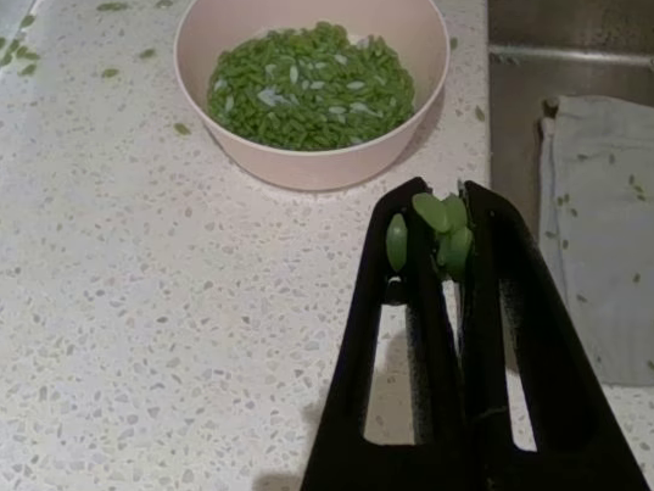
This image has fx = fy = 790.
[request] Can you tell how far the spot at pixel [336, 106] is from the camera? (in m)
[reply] 0.352 metres
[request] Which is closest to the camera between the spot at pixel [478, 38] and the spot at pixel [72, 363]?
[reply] the spot at pixel [72, 363]
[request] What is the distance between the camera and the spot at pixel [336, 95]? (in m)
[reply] 0.355 metres
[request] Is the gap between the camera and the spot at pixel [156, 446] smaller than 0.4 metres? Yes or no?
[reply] yes
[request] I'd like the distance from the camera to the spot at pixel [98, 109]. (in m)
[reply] 0.374 metres
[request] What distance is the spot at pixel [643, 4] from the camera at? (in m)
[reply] 0.589 metres
